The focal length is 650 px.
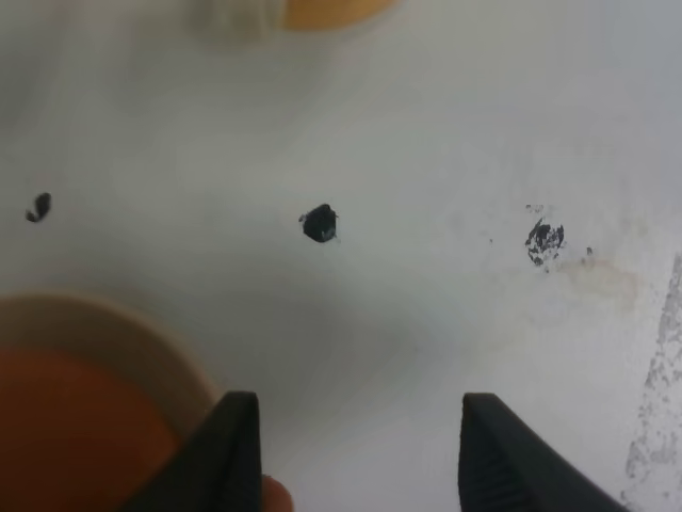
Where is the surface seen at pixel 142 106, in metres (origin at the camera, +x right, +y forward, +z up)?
(-0.055, 0.184, 0.041)

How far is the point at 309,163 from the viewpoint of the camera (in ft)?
0.581

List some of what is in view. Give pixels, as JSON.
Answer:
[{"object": "brown teapot", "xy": [59, 437]}]

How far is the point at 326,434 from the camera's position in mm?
183

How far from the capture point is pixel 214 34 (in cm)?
17.8

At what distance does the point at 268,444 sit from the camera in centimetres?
18.6

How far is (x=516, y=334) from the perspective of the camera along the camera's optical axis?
0.172m

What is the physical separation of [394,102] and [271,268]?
0.056 m

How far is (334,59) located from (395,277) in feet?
0.200

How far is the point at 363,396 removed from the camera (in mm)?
180

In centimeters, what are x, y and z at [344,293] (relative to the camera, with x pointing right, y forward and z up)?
(0.2, 17.8, -1.2)

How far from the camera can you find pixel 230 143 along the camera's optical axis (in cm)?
18.0

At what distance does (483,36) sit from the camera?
0.168 metres

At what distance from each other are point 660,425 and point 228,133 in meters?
0.137

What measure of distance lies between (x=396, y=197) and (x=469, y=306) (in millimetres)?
35
